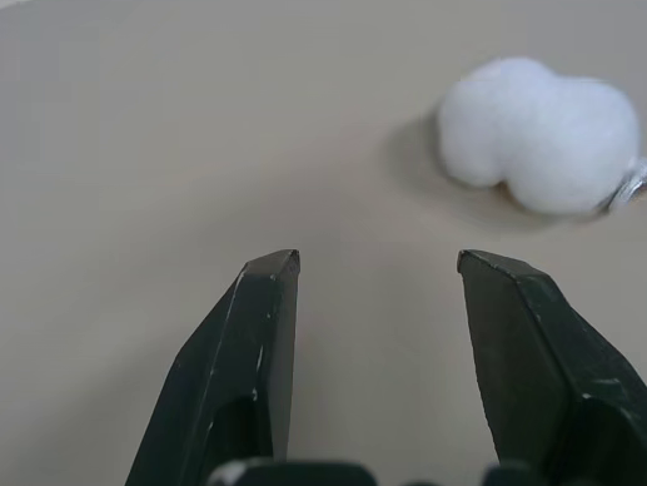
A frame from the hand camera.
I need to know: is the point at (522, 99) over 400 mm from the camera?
No
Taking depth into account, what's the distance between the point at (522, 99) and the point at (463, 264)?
86 mm
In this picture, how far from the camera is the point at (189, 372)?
66 mm
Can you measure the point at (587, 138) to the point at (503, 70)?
36 mm
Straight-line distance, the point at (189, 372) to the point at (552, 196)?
138 mm
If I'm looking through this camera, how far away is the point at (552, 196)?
162 mm
